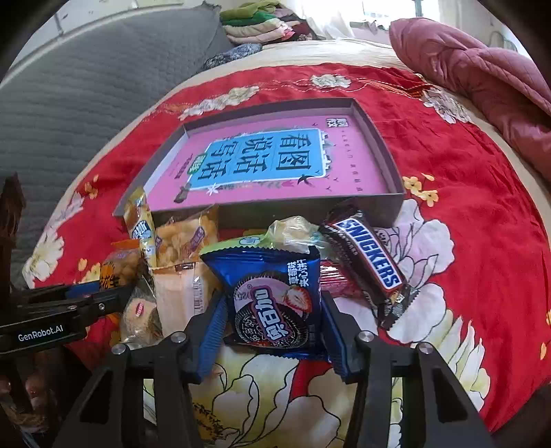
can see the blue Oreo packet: yes
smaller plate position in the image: not found
